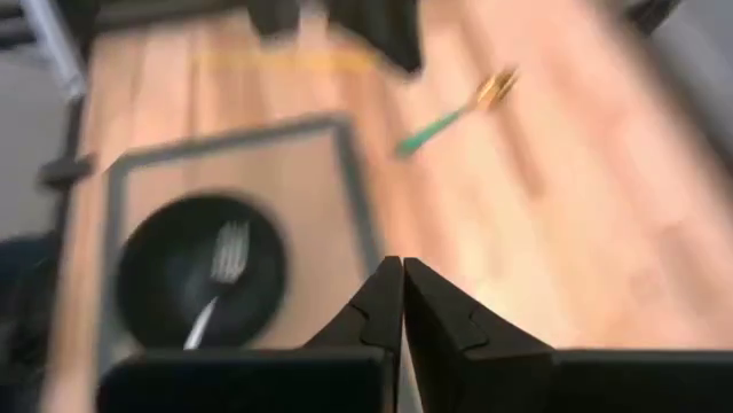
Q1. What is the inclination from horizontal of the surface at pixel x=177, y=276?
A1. 35°

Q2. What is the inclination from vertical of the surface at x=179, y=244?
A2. 34°

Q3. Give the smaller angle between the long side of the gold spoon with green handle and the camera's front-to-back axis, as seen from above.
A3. 54°

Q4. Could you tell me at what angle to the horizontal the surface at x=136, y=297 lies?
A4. 61°

